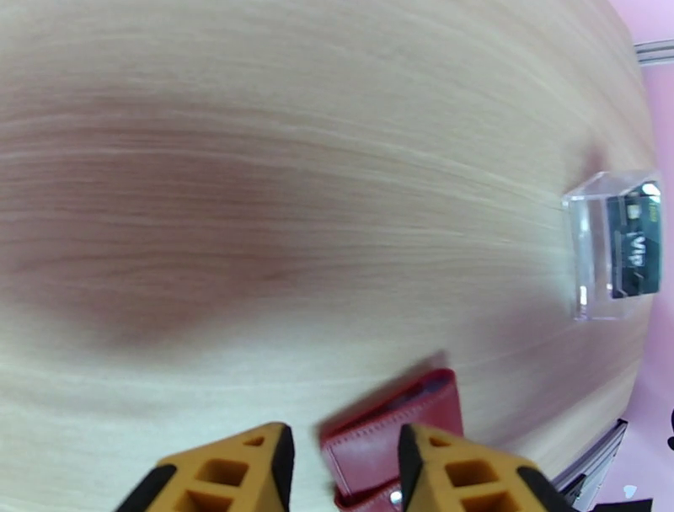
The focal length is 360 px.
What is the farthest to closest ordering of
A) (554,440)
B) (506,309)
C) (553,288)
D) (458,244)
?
(554,440), (553,288), (506,309), (458,244)

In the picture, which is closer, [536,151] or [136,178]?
[136,178]

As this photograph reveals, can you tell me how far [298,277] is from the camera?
5.47 inches

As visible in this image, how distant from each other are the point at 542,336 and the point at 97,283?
26.4 cm

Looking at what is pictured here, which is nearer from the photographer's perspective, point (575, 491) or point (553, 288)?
point (553, 288)

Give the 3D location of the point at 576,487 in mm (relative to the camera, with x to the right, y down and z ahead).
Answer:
(330, 313, 322)

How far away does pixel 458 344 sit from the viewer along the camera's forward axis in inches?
7.12

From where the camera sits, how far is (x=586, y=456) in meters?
0.335

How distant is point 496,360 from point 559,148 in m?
0.159

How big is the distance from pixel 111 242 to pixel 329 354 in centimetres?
9.9

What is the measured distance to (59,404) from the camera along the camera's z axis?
98mm

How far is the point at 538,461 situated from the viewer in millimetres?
257

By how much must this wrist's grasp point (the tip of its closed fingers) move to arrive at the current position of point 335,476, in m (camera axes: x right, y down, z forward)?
(-0.005, 0.052, 0.055)

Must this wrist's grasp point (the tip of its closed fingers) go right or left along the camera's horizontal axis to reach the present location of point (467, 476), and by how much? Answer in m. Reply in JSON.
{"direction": "right", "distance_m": 0.029}

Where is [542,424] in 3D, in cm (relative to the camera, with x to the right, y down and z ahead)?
(17.5, 14.0, 24.4)

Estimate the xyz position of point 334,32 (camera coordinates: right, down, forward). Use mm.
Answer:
(-3, -103, 133)

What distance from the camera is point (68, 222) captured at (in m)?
0.098

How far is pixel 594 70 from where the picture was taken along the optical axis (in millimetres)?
249

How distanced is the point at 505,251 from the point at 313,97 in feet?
0.442

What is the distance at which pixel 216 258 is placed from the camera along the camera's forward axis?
0.124 metres

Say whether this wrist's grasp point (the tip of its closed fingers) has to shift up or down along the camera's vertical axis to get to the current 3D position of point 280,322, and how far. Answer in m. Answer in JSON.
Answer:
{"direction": "up", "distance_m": 0.025}

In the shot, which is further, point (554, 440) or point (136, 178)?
point (554, 440)

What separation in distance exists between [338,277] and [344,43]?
10.4 cm

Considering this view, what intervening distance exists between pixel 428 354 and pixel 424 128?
11.1cm

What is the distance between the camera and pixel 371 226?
0.150m

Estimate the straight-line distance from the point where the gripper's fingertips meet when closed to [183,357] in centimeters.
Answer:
7.1

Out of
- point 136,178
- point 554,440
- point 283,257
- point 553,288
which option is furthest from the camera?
point 554,440
